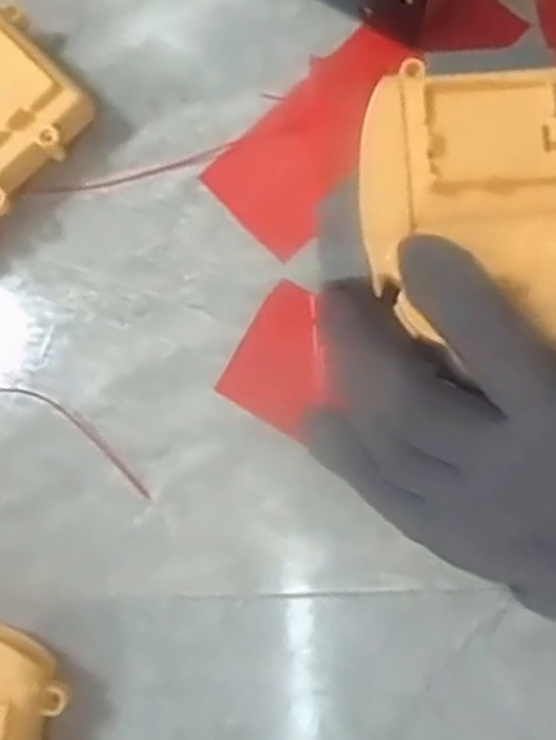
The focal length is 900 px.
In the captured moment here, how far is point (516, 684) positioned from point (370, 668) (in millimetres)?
46

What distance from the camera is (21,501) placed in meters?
0.319

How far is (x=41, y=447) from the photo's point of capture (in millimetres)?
320

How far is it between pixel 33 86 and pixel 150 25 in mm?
62

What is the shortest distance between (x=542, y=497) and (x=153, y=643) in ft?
0.454

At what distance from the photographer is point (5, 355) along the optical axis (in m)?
0.325

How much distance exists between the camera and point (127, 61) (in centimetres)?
34.1

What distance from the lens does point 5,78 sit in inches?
12.17

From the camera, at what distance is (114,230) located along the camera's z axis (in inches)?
12.96

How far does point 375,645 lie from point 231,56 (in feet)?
0.719

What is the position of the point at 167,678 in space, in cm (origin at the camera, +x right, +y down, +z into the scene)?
(-3.6, 9.9, 30.7)

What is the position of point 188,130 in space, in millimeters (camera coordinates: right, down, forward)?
(-34, -92, 333)

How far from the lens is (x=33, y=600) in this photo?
31.3 cm

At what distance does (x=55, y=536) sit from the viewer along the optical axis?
31.6 cm

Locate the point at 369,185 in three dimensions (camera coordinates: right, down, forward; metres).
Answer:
(0.027, -0.057, 0.265)

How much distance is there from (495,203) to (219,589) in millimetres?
156

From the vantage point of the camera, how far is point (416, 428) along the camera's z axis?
0.261 metres
